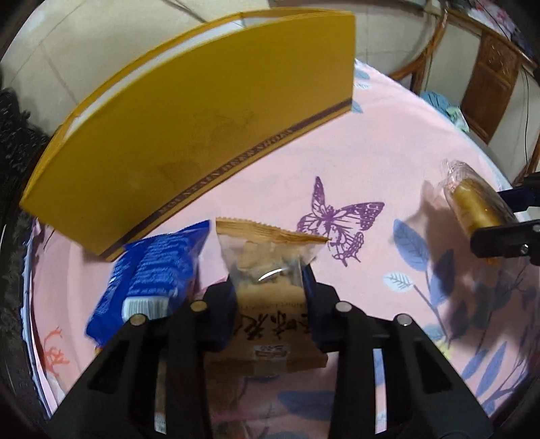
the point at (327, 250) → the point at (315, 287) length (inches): 2.0
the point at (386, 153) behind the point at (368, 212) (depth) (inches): 0.9
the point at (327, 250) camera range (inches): 5.5
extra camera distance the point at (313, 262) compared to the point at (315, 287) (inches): 1.7
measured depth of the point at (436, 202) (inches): 5.4
